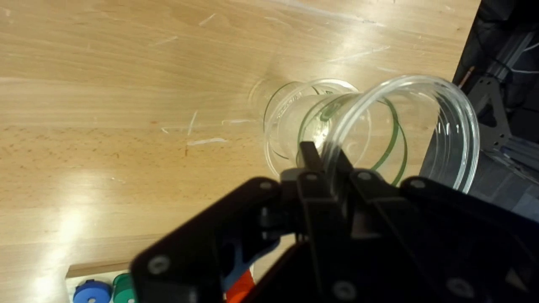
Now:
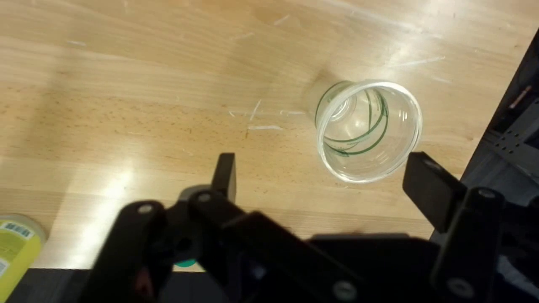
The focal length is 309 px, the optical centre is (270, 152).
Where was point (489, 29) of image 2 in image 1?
[430, 13]
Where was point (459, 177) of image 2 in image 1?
[418, 168]
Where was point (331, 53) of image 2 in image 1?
[269, 52]
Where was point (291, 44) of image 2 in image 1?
[223, 45]
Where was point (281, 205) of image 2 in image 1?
hidden
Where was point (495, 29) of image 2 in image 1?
[436, 13]
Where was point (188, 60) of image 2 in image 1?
[101, 74]
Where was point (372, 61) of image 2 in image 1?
[314, 57]
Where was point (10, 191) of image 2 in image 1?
out of view
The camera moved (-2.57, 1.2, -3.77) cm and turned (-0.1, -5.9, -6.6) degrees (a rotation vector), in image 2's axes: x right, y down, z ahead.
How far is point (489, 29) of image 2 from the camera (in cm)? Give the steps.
In image 1: (430, 13)
Lens distortion: small
With the camera's turn undone = (430, 13) rotated by (0.1, 5.9, 6.6) degrees = (489, 26)
Shift in y = 26 − 29 = -3 px, too small to triangulate
Depth ≈ 37.4 cm
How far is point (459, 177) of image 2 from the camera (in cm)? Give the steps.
In image 1: (418, 168)
Lens distortion: small
With the camera's turn undone = (418, 168) rotated by (0.1, 5.9, 6.6) degrees = (456, 188)
Shift in y = 188 − 177 = 11 px
Pixels from centre = 188 − 152 = 36 px
Depth = (focal length × move down − pixels from centre × move ahead) ÷ shift = (309 × 1.2 − 36 × (-3.77)) ÷ 11 = (370.8 − (-135.72)) ÷ 11 = 506.52 ÷ 11 = 46.0 cm
